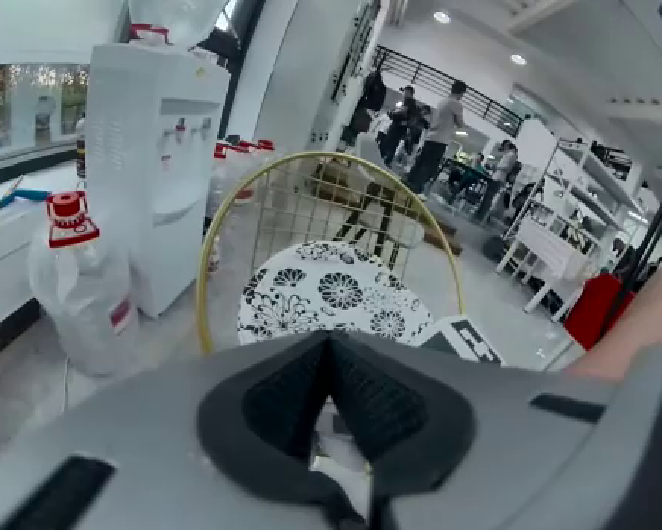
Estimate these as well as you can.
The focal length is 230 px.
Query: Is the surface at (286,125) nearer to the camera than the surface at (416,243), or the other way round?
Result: the surface at (416,243)
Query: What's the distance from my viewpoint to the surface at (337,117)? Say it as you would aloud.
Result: two hundred centimetres
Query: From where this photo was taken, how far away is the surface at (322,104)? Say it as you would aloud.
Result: one hundred thirty-seven centimetres
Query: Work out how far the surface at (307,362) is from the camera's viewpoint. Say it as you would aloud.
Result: ten centimetres
